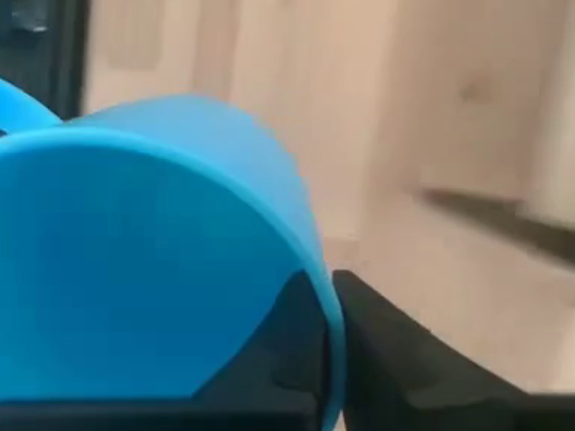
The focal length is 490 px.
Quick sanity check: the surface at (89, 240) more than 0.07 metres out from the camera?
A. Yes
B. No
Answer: A
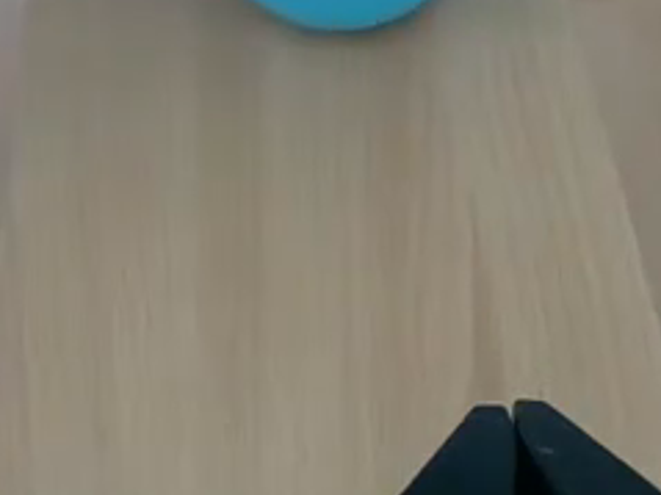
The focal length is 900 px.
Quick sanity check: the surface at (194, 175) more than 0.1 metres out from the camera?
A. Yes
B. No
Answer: A
